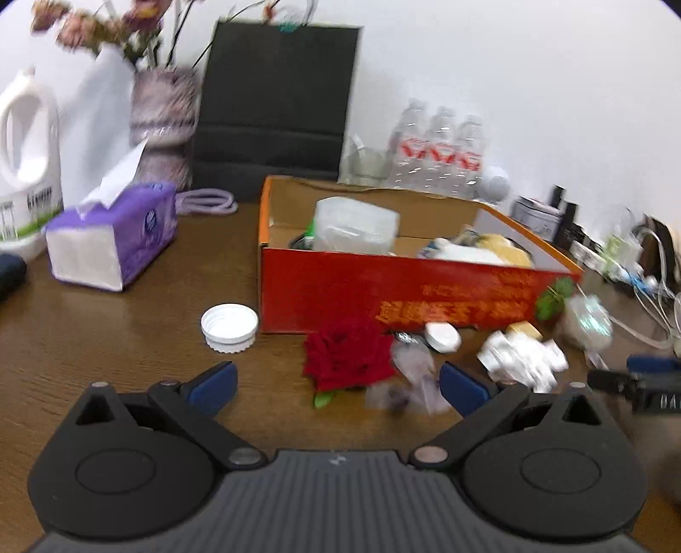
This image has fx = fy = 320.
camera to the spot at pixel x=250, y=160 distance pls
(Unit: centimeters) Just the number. 49.2
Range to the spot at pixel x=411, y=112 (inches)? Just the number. 21.6
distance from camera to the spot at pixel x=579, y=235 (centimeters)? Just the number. 63.8
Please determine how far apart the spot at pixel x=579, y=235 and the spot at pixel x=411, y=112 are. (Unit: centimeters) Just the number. 52.7
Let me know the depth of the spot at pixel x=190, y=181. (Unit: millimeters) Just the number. 549
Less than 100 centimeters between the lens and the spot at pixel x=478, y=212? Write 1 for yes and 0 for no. 1
